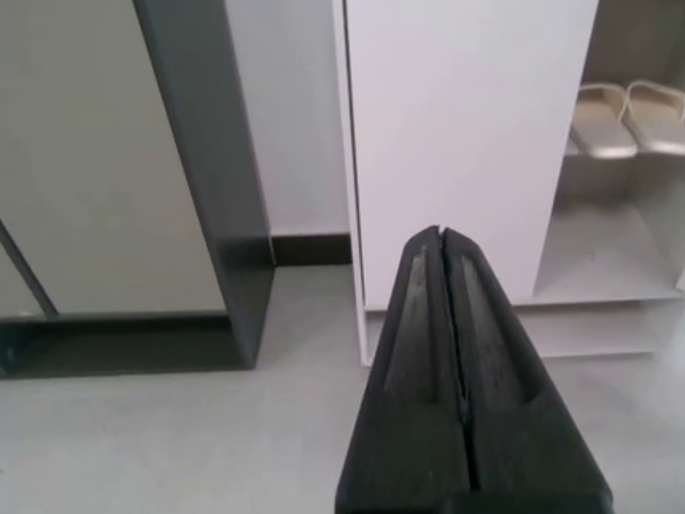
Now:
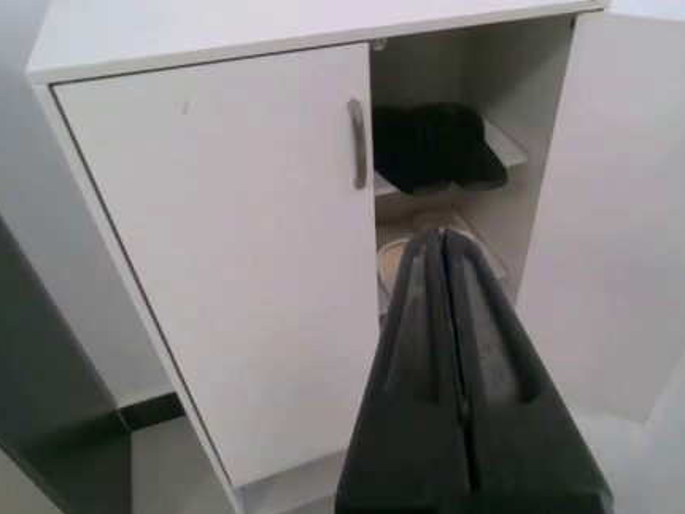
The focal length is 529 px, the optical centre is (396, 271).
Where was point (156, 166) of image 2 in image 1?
out of view
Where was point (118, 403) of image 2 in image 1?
[271, 231]
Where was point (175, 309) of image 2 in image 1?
[375, 29]
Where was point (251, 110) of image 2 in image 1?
out of view
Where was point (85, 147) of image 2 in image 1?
out of view
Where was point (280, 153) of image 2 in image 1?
out of view
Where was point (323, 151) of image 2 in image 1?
out of view
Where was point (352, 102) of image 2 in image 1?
out of view
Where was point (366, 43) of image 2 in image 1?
out of view
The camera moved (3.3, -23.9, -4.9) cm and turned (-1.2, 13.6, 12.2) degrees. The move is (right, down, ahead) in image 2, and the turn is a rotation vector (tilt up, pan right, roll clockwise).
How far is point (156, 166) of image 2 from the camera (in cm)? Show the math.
In image 1: out of view, so can't triangulate
Depth ≈ 39.7 cm
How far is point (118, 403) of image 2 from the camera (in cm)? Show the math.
In image 1: (271, 231)
Lens distortion: small
With the camera's turn undone = (271, 231) rotated by (1.2, -13.6, -12.2) degrees = (121, 260)
Disparity in y = 260 - 403 = -143 px
Pixels from centre = 260 - 271 = -11 px
Depth = (focal length · move down - pixels from centre · move ahead) / disparity = (529 · (-23.9) - (-11) · (-4.9)) / (-143) = (-12643.1 - 53.9) / (-143) = -12697 / (-143) = 88.8 cm
